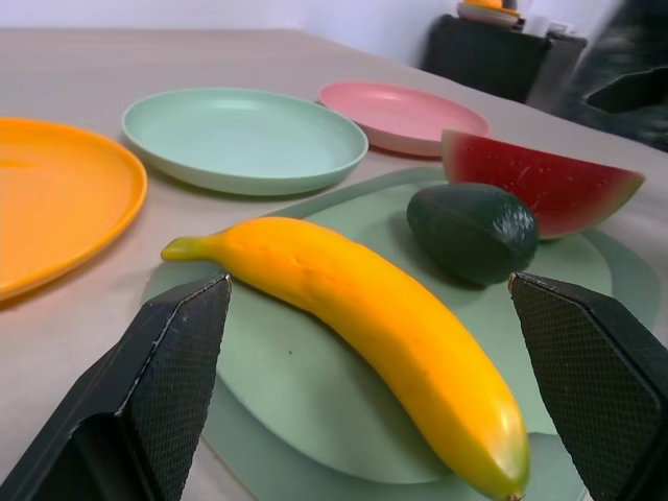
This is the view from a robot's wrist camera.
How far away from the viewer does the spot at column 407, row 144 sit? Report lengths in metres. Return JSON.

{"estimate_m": 0.378}

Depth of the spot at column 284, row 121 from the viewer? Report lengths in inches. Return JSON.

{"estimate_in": 15.9}

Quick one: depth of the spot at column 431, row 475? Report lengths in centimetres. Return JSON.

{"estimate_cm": 14.3}

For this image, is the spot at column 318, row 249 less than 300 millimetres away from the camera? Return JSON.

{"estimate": true}

